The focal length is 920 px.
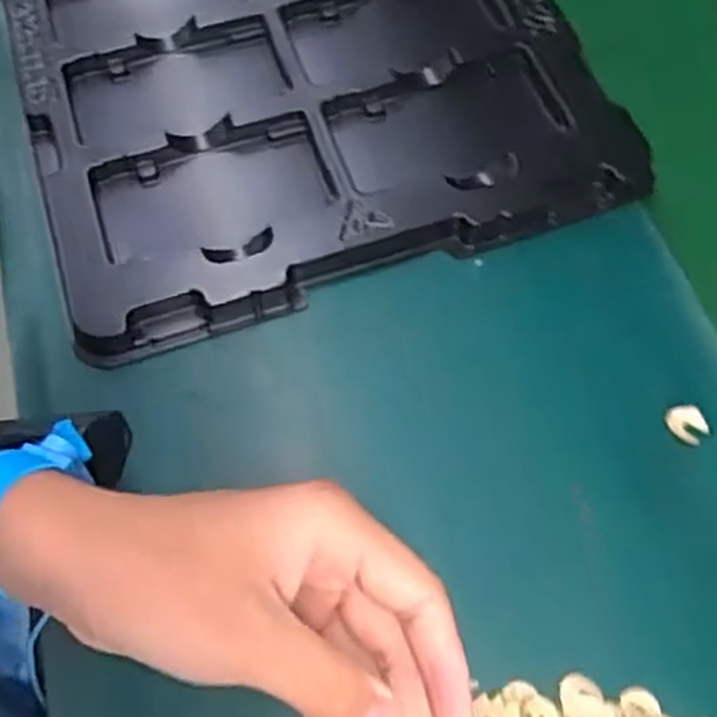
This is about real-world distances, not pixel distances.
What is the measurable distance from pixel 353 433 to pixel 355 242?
0.102 m

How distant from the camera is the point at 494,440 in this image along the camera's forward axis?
0.493m

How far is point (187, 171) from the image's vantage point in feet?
1.717

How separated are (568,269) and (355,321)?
0.117 metres

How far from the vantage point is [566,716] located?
1.378 feet

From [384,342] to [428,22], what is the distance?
0.214 metres

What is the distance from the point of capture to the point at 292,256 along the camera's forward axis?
1.587 ft

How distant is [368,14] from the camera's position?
573 millimetres

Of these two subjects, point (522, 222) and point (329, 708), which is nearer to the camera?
point (329, 708)

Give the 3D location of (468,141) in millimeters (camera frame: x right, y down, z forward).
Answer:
(64, -125, 522)

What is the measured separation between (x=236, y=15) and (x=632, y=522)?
1.225 feet

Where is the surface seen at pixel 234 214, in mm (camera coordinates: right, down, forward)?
(-69, -80, 500)

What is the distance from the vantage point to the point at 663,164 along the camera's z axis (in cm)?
54.3

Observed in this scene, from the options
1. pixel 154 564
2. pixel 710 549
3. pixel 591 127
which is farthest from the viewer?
pixel 591 127

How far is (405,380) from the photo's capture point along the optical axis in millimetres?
498

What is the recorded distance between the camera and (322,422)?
0.496 metres

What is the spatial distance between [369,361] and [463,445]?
6.5cm

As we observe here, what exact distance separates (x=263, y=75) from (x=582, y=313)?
23.6 centimetres

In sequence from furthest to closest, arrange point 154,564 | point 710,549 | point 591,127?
point 591,127, point 710,549, point 154,564

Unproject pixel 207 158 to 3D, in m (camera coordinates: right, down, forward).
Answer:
(-0.089, -0.118, 0.528)

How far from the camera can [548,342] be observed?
49.1cm

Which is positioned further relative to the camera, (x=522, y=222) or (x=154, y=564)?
(x=522, y=222)

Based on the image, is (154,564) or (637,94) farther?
(637,94)
